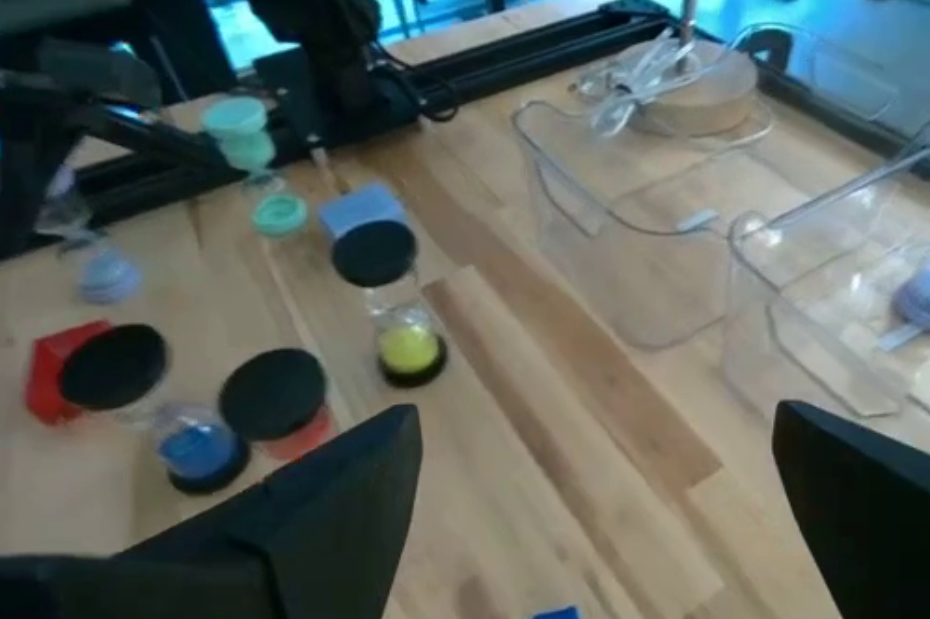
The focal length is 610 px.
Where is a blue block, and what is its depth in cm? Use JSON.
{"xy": [368, 206], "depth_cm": 47.2}
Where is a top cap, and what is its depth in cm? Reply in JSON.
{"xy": [377, 247], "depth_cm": 32.6}
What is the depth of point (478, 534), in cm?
31.8
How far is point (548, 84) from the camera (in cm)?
64.2
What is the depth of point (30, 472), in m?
0.353
